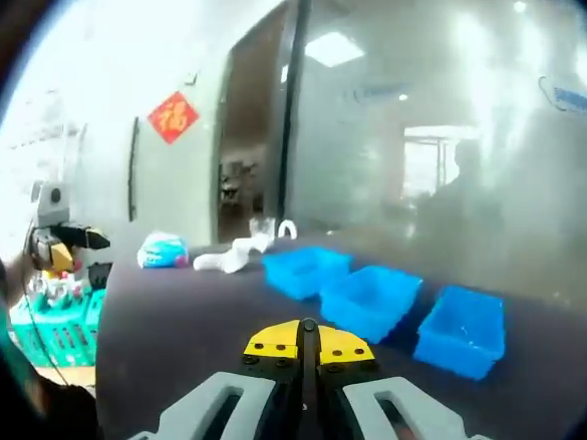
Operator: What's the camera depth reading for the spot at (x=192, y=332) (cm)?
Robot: 25.3 cm
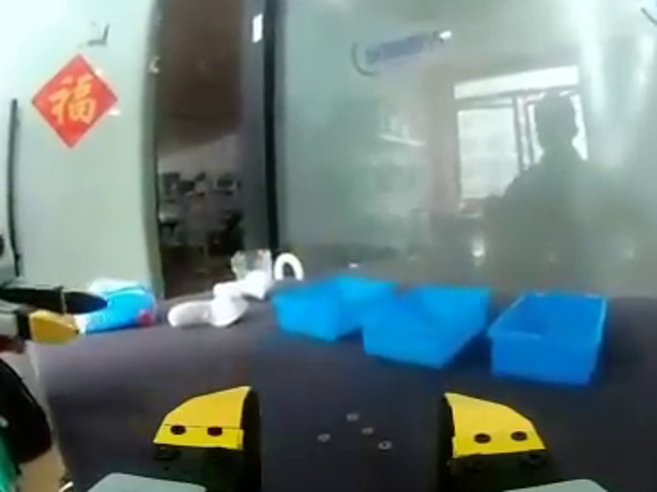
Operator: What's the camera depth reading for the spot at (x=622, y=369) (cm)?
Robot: 29.7 cm
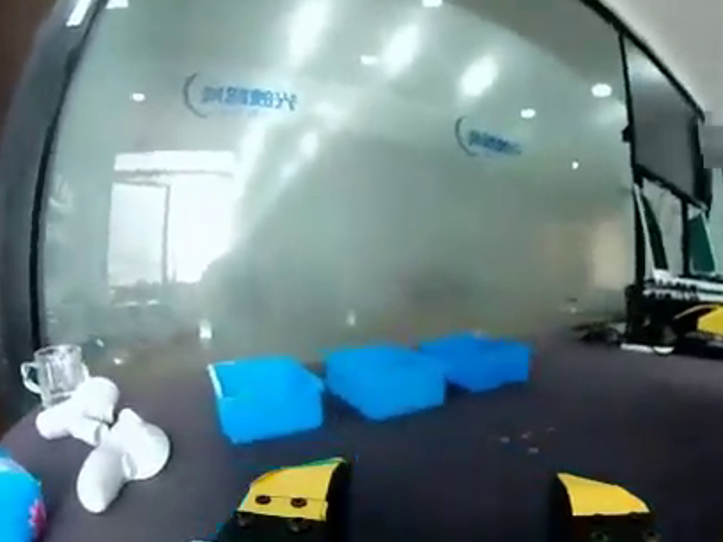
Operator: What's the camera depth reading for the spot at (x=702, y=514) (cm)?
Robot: 13.1 cm
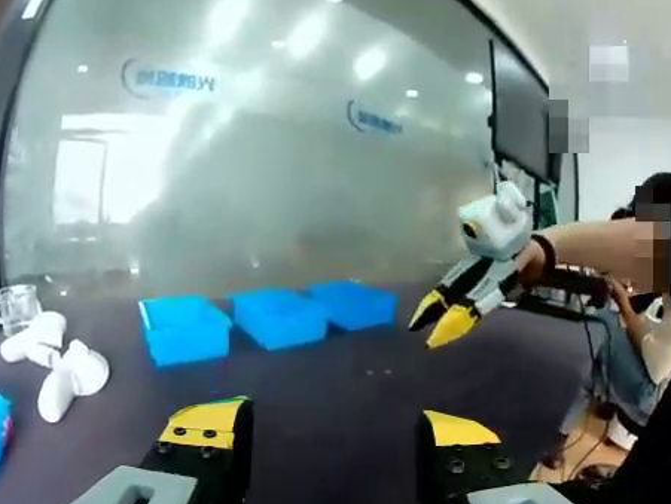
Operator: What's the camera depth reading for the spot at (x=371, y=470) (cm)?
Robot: 21.7 cm
